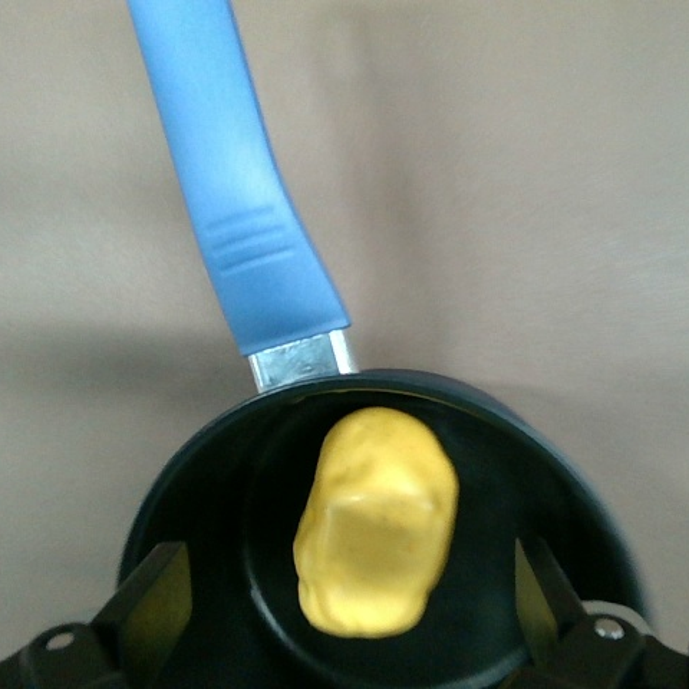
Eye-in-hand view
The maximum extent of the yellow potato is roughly 7.7cm.
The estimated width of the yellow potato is 5.1cm.
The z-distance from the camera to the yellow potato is 18.0cm.
